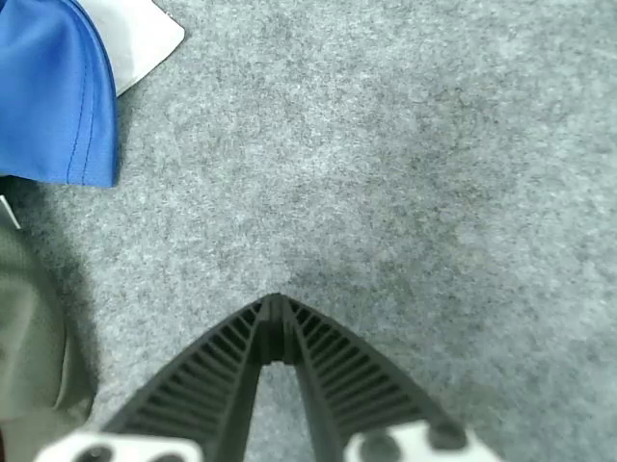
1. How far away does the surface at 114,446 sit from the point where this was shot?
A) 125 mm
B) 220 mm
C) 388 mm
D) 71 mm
D) 71 mm
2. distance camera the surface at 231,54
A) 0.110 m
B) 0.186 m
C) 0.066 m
B) 0.186 m
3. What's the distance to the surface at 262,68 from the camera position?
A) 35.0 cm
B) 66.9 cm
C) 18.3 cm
C) 18.3 cm
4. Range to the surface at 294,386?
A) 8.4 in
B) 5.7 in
B) 5.7 in
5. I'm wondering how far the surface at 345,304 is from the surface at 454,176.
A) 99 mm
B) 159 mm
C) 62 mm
C) 62 mm
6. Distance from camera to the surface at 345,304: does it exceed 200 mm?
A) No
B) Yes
A) No
